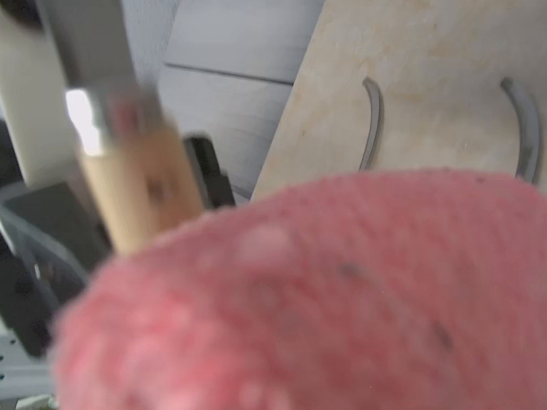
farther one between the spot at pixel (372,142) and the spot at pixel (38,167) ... spot at pixel (372,142)
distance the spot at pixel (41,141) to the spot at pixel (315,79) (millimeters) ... 515
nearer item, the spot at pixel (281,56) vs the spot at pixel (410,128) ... spot at pixel (410,128)
